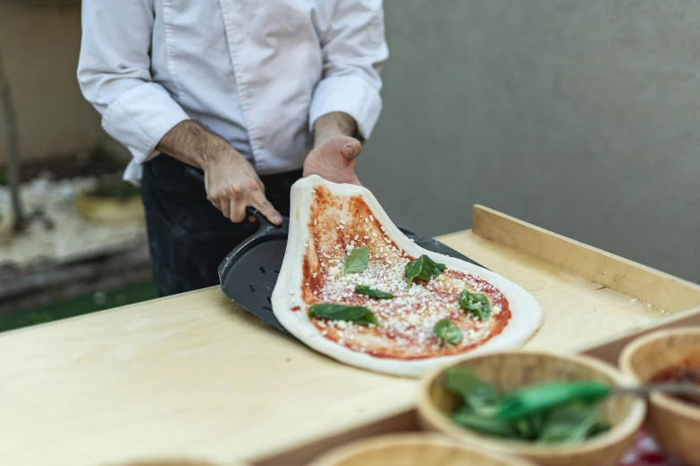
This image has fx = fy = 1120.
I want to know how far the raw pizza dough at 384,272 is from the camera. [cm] About 147.2 cm
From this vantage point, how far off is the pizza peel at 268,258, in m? About 1.478 m
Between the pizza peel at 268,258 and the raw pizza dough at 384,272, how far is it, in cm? About 15.5 cm
